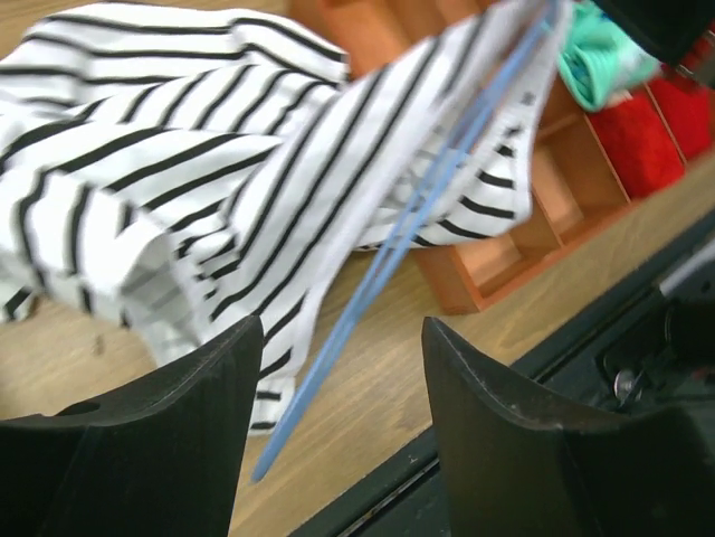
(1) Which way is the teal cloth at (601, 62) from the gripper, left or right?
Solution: right
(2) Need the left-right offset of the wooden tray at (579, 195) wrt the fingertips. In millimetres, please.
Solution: right: 203mm
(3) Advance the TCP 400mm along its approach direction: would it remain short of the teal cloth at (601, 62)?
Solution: no
